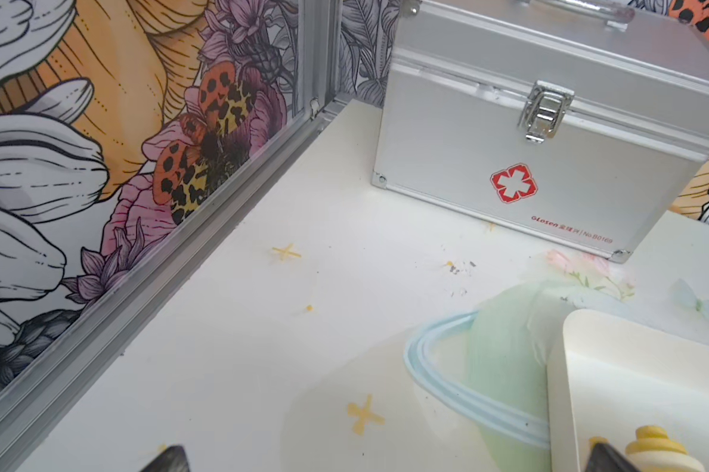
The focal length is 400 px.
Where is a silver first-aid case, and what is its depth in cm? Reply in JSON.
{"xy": [562, 101], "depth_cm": 29.0}
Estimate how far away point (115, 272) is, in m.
0.326
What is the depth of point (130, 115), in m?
0.290
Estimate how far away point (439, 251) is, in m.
0.347
